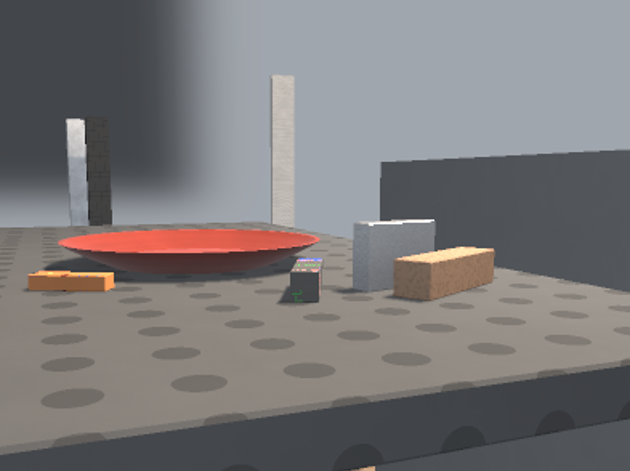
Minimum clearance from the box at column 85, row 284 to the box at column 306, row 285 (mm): 142
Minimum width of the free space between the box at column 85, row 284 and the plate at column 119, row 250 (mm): 32
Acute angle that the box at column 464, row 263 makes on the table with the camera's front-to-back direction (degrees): 38
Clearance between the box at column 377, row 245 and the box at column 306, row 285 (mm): 24
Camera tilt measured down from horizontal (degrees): 5
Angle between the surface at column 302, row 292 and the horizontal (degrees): 89
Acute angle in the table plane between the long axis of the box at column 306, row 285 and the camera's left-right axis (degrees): 88
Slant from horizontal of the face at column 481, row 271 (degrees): 90
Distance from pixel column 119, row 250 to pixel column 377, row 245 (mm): 327
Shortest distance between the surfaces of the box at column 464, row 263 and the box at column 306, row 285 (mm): 53
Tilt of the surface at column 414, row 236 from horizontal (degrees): 90
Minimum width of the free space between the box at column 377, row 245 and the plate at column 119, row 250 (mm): 89
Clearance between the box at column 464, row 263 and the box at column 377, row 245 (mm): 7
